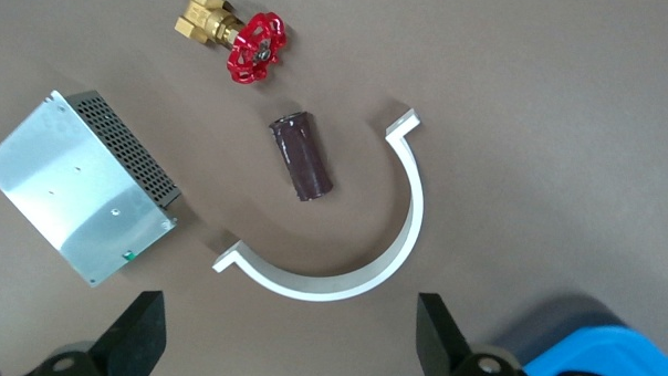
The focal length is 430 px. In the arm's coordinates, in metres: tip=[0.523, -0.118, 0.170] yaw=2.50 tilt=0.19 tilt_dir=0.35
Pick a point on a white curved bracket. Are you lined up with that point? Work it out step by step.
White curved bracket: pixel (376, 271)
Where the gripper would land: (325, 188)
Error right in the image ≈ 0.038 m
Error up in the image ≈ -0.070 m
Image right, in the arm's axes = (cos(yaw), sin(yaw)) = (cos(2.50), sin(2.50)) = (-0.801, 0.598)
Image up, in the arm's axes = (-sin(yaw), cos(yaw)) = (-0.598, -0.801)
Move = error right · image right + error up · image up = 0.038 · (-0.801, 0.598) + (-0.070) · (-0.598, -0.801) = (0.011, 0.079) m
Goal = tip + move = (0.523, -0.118) + (0.011, 0.079) = (0.534, -0.039) m
Length of the move = √(0.011² + 0.079²) = 0.080 m
Lined up (within 0.02 m)? 0.080 ≥ 0.02, so no
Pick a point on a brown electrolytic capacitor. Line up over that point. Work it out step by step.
Brown electrolytic capacitor: pixel (300, 157)
Where the gripper would land: (325, 188)
Error right in the image ≈ -0.017 m
Error up in the image ≈ 0.023 m
Image right, in the arm's axes = (cos(yaw), sin(yaw)) = (cos(2.50), sin(2.50)) = (-0.801, 0.598)
Image up, in the arm's axes = (-sin(yaw), cos(yaw)) = (-0.598, -0.801)
Move = error right · image right + error up · image up = -0.017 · (-0.801, 0.598) + 0.023 · (-0.598, -0.801) = (0.000, -0.029) m
Goal = tip + move = (0.523, -0.118) + (0.000, -0.029) = (0.523, -0.147) m
Length of the move = √(0.000² + (-0.029)²) = 0.029 m
Already lined up (within 0.02 m)? 0.029 ≥ 0.02, so no
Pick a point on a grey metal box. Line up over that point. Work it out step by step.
Grey metal box: pixel (76, 184)
Where the gripper would land: (325, 188)
Error right in the image ≈ -0.187 m
Error up in the image ≈ 0.004 m
Image right, in the arm's axes = (cos(yaw), sin(yaw)) = (cos(2.50), sin(2.50)) = (-0.801, 0.598)
Image up, in the arm's axes = (-sin(yaw), cos(yaw)) = (-0.598, -0.801)
Move = error right · image right + error up · image up = -0.187 · (-0.801, 0.598) + 0.004 · (-0.598, -0.801) = (0.147, -0.115) m
Goal = tip + move = (0.523, -0.118) + (0.147, -0.115) = (0.670, -0.233) m
Length of the move = √(0.147² + (-0.115)²) = 0.187 m
Already lined up (within 0.02 m)? 0.187 ≥ 0.02, so no
